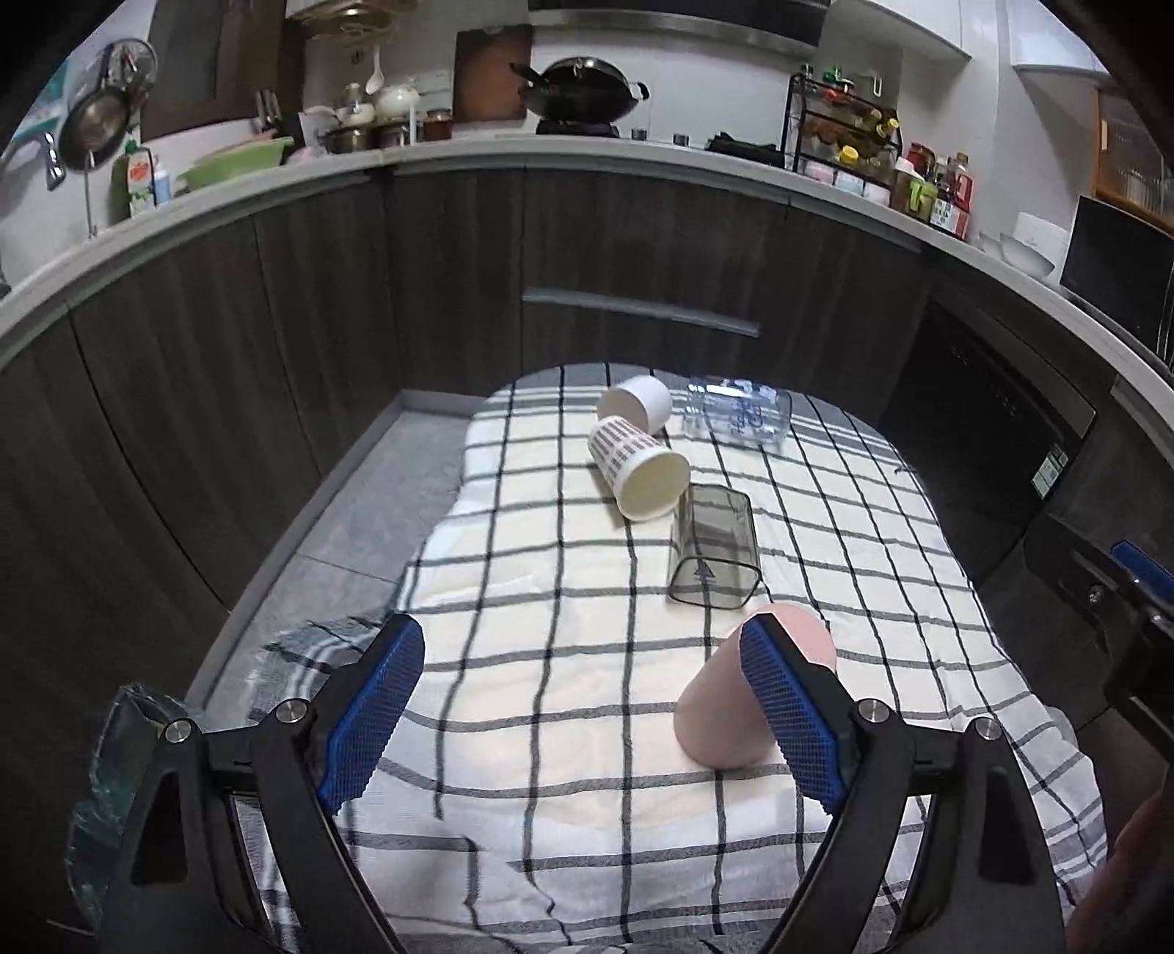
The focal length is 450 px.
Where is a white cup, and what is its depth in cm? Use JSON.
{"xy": [646, 475], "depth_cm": 38.5}
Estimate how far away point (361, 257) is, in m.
0.910
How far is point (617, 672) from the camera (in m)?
0.305
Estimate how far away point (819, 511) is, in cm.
44.7
